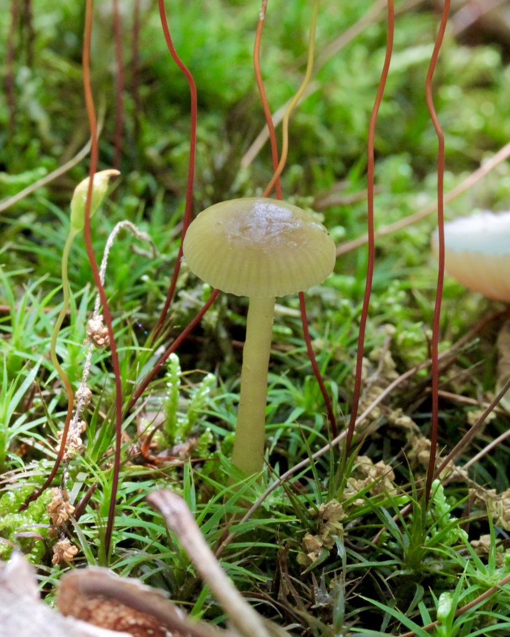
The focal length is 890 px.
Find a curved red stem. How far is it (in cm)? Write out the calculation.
Location: (317, 367)
Endpoints: (299, 293), (334, 437)
Span in pixels = √((334 - 299)² + (437 - 293)²) = 148 px
True span ≈ 2.0 cm
Depth = focal length × true span / span in pixels = 890 × 2.0 / 148 = 12.0 cm
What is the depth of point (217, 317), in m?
0.14
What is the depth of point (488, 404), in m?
0.14
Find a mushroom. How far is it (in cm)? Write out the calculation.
Location: (261, 275)
Endpoints: (249, 474), (261, 199)
Span in pixels = √((261 - 249)² + (474 - 199)²) = 275 px
True span ≈ 3.2 cm
Depth = focal length × true span / span in pixels = 890 × 3.2 / 275 = 10.4 cm
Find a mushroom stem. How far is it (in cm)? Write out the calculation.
Location: (253, 386)
Endpoints: (247, 474), (261, 297)
Span in pixels = √((261 - 247)² + (474 - 297)²) = 178 px
True span ≈ 2.3 cm
Depth = focal length × true span / span in pixels = 890 × 2.3 / 178 = 11.5 cm
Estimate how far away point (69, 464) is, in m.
0.12
